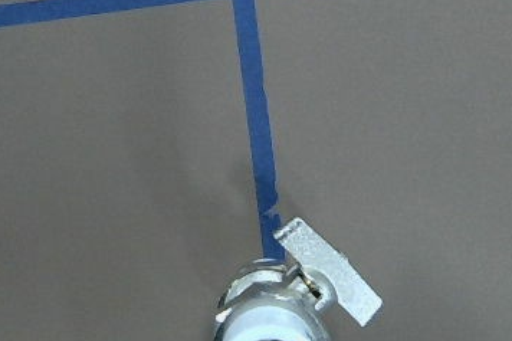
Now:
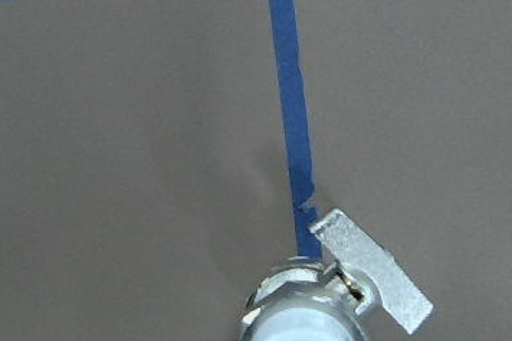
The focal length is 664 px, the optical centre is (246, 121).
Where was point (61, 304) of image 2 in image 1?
[48, 304]
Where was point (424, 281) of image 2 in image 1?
[376, 279]
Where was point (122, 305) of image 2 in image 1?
[105, 305]
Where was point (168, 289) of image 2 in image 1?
[147, 290]
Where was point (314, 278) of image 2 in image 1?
[278, 279]
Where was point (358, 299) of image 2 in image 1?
[317, 297]
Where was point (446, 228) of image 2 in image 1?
[396, 231]
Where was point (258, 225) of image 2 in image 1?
[227, 230]
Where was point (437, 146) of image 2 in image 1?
[388, 158]
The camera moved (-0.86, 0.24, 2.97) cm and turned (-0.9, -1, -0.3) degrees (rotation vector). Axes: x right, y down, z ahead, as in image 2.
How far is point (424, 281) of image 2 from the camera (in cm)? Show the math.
In image 1: (376, 279)
Lens distortion: small
With the camera's turn undone = (376, 279) rotated by (0.9, 1, 0.3) degrees = (387, 269)
Parallax in x = 387 - 424 = -37 px
Pixels from centre = 387 - 246 = 141 px
Depth = (focal length * move right - pixels from centre * move ahead) / parallax = (664 * (-0.86) - 141 * 2.97) / (-37) = (-571.04 - 418.77) / (-37) = -989.81 / (-37) = 26.8 cm
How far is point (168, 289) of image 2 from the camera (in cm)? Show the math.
In image 1: (147, 290)
Lens distortion: small
With the camera's turn undone = (147, 290) rotated by (0.9, 1, 0.3) degrees = (158, 278)
Parallax in y = 278 - 289 = -11 px
Pixels from centre = 278 - 121 = 157 px
Depth = (focal length * move down - pixels from centre * move ahead) / parallax = (664 * 0.24 - 157 * 2.97) / (-11) = (159.36 - 466.29) / (-11) = -306.93 / (-11) = 27.9 cm
